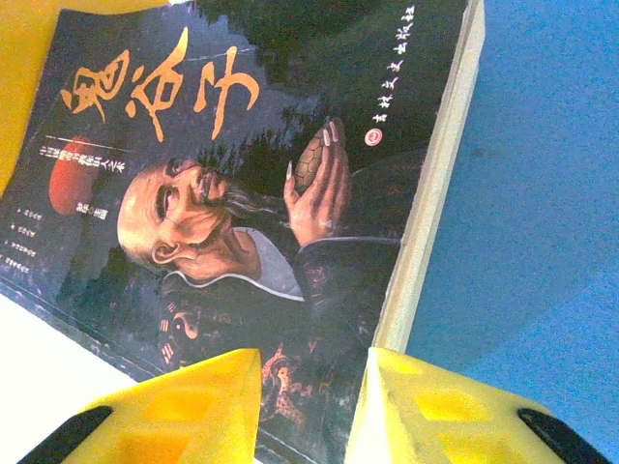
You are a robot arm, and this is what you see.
If the end effector travels 2.8 centimetres straight along where it's pointed, does it stop short of the blue board at <542, 193>? Return a boolean.
Answer:
true
Left/right offset of the blue board at <542, 193> with respect to the end effector in centimeters?
Answer:
right by 8.0 centimetres
Check the wrist cam and decide if the hand goes up or down to aim at the blue board at <542, 193>.
Answer:
up
